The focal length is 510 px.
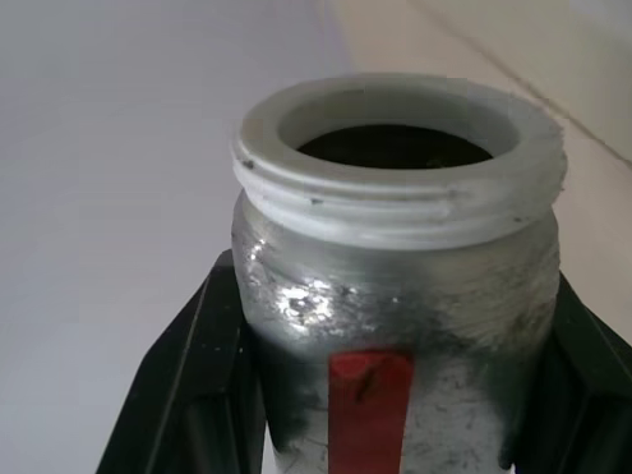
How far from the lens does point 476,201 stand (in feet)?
0.17

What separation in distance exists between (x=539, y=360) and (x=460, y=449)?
1.6 centimetres

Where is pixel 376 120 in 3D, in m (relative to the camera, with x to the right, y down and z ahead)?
(0.008, -0.016, 0.070)

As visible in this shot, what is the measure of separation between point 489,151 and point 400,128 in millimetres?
13

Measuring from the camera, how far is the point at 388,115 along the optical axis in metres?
0.07

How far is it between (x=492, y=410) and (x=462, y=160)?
0.03 meters

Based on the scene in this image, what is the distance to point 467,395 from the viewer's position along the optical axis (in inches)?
2.45

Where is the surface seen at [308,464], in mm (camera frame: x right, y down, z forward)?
(-1, 33, 73)

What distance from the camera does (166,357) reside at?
0.06 meters

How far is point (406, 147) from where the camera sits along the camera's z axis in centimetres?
7.1

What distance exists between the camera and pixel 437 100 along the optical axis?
68mm

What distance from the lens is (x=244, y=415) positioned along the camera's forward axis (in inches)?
2.53

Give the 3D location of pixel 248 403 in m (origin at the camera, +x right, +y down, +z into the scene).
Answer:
(-0.009, 0.022, 0.067)

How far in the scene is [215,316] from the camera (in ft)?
0.23

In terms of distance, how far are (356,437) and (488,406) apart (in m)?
0.02

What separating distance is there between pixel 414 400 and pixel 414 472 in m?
0.01

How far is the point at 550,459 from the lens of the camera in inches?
2.61

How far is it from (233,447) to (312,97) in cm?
4.7
